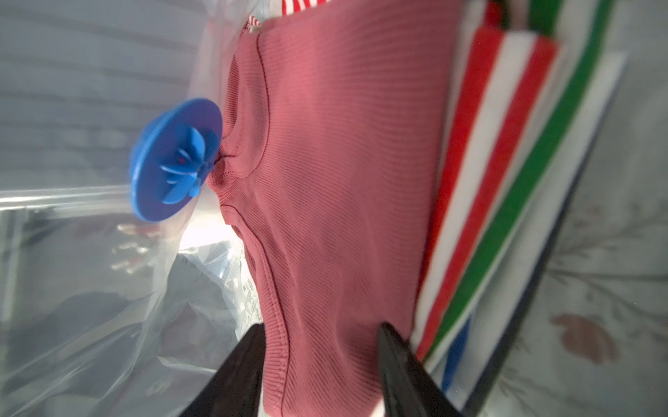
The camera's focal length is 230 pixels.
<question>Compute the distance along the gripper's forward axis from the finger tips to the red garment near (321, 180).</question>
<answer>Roughly 0.040 meters.</answer>
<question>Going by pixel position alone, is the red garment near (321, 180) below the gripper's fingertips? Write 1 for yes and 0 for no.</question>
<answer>0.</answer>
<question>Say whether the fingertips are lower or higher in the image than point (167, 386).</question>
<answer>Higher.</answer>
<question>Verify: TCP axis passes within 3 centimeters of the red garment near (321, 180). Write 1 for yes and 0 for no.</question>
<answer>0</answer>
